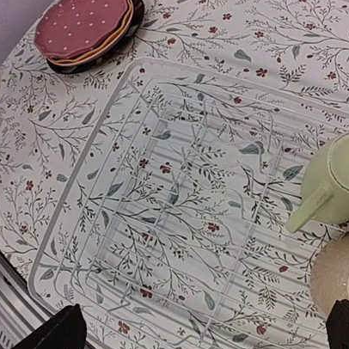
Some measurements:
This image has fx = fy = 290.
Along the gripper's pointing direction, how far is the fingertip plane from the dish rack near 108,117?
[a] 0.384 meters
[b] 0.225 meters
a

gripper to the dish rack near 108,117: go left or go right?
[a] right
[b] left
b

